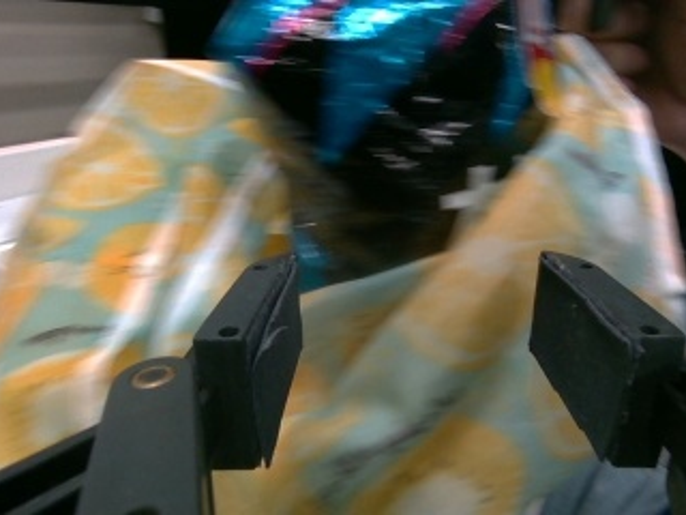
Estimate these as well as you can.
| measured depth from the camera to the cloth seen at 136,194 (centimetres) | 21.0 |
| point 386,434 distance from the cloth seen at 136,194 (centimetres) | 15.0 |
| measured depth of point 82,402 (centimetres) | 15.9 |
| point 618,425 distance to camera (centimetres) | 6.8 |
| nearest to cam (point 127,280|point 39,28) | point 127,280 |
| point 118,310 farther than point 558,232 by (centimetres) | 3.9 |
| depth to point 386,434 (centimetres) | 13.6 |
